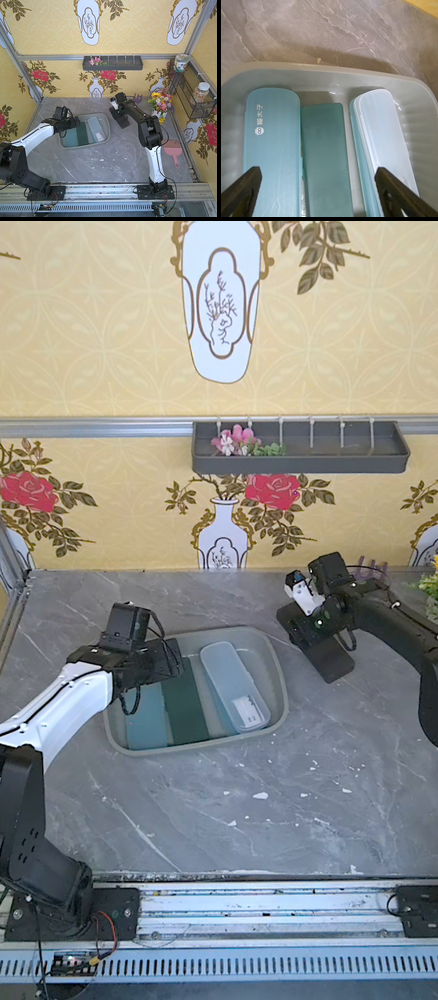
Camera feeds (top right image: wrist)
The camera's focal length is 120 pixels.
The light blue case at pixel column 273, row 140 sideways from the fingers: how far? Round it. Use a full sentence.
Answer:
In the left-right direction, the light blue case at pixel column 273, row 140 is displaced from the claw by 6 cm to the left.
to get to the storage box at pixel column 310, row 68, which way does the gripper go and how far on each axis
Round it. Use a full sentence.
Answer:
Measured from the fingertips in the gripper frame, the storage box at pixel column 310, row 68 lies 1 cm to the left, 6 cm up and 10 cm forward.
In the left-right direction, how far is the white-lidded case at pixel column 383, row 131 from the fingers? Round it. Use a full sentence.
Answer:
The horizontal offset in the image from the tool tip to the white-lidded case at pixel column 383, row 131 is 12 cm to the right.
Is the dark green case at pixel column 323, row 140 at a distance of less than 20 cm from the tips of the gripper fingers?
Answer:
Yep
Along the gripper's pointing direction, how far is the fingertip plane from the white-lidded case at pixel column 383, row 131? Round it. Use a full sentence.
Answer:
The along-axis distance from the fingertips to the white-lidded case at pixel column 383, row 131 works out to 11 cm.
